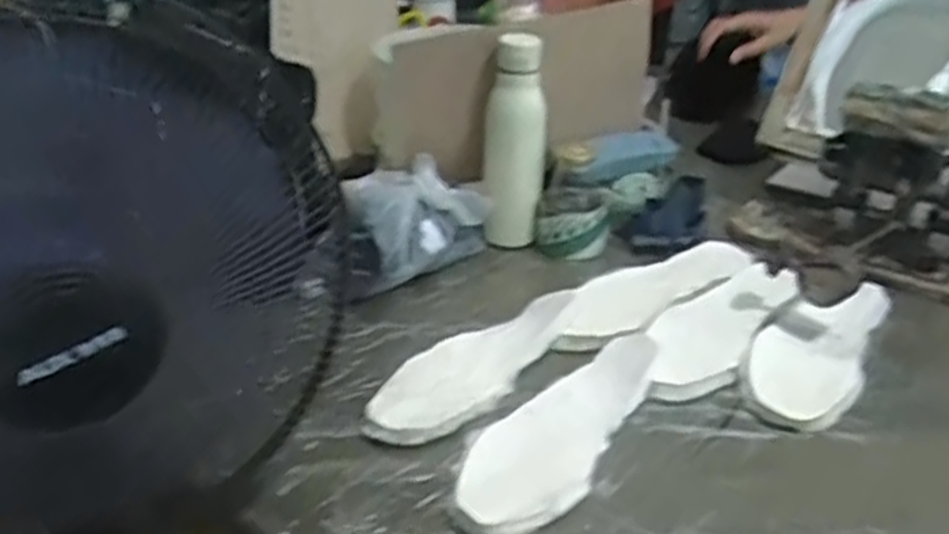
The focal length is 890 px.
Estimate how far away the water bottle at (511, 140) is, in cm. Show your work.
Edge pixels: (519, 32), (510, 249)
Real span ~ 25.2 cm
Span in the image = sqrt((519 - 510)**2 + (249 - 32)**2) = 217 px
Distance = focal length * real span / span in the image = 890 * 25.2 / 217 = 103.4 cm
